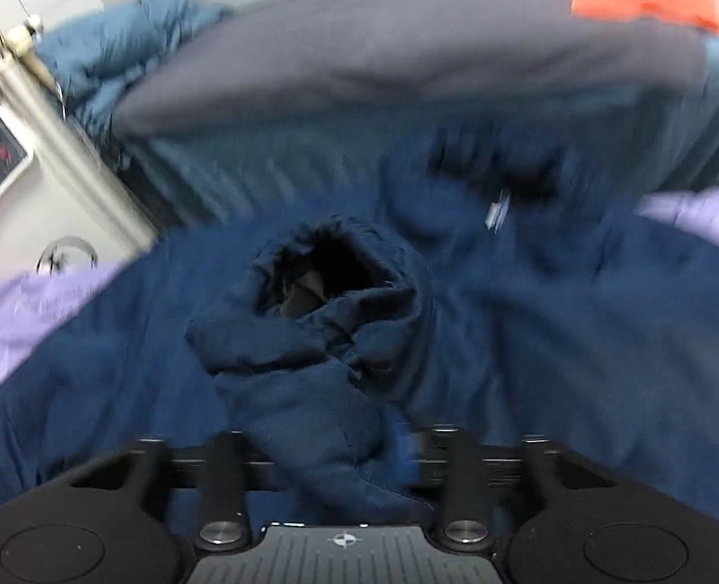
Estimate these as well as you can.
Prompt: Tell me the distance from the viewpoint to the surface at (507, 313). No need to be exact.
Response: 20 cm

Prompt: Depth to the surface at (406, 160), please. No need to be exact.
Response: 29 cm

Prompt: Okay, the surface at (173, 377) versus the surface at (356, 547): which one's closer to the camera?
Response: The surface at (356, 547)

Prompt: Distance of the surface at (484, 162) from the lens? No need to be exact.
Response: 28 cm

